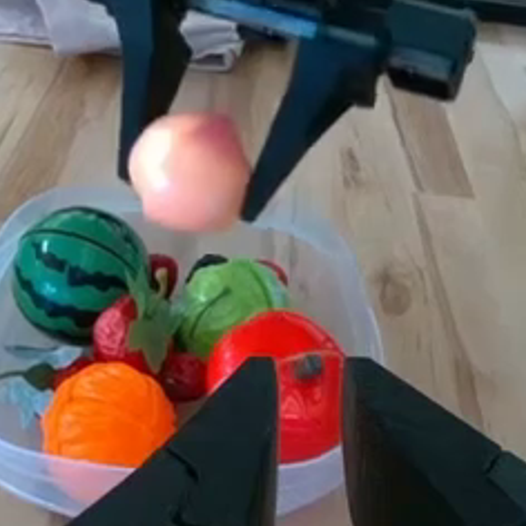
> If the light green ball near x=232, y=288 marks the destination, how far should the striped green melon ball near x=79, y=259 travel left/right, up/down and forward/back as the camera sees it? (Unit: m) Positive means right and down and forward.
[+0.066, +0.012, -0.006]
> From this view, does the striped green melon ball near x=79, y=259 appear wider than 0.03m?
Yes.
